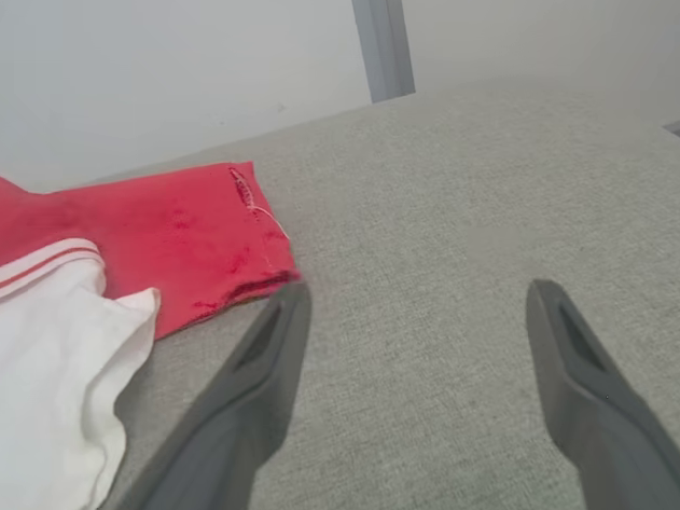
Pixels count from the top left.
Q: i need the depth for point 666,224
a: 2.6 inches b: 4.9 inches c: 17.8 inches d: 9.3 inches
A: d
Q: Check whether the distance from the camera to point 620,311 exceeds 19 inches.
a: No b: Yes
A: a
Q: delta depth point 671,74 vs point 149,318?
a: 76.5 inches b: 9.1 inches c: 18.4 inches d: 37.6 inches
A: c
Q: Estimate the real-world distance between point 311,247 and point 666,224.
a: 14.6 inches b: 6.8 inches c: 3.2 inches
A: b
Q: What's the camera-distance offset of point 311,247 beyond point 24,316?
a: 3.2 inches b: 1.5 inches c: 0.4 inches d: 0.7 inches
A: b
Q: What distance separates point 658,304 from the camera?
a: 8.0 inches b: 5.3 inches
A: a
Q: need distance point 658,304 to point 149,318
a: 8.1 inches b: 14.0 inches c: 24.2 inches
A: a
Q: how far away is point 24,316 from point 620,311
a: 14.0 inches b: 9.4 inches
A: b
